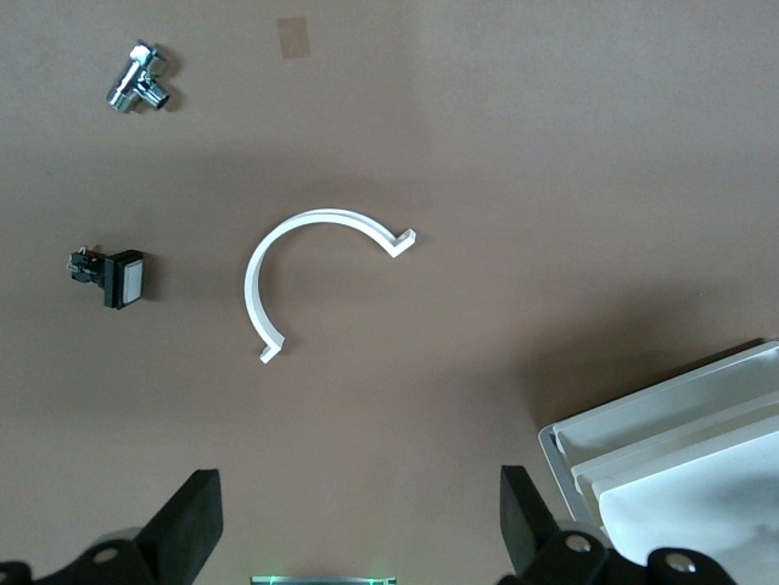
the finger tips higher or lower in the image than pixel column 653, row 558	higher
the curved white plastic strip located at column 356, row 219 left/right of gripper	left
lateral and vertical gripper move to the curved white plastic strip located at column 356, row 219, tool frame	2.3 cm left, 10.8 cm up
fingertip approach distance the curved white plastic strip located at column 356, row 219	26.8 cm
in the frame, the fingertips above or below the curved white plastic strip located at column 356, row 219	below
